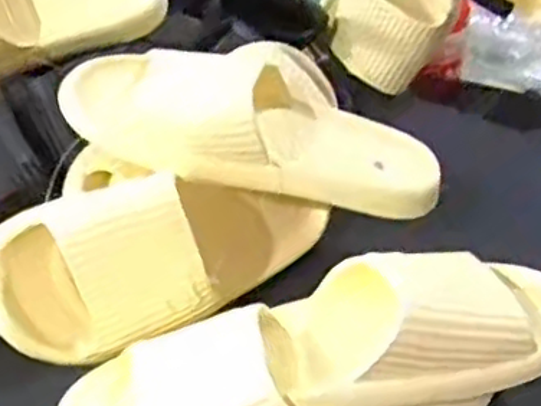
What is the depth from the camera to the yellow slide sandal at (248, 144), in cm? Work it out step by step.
Opposite edges: (59, 89), (439, 161)
Physical size parallel to the image plane ≈ 25.9 cm
Size in pixels = √((439 - 59)² + (161 - 89)²) = 387 px
Focal length ≈ 840 px
Depth = focal length × physical size / size in pixels = 840 × 25.9 / 387 = 56.2 cm
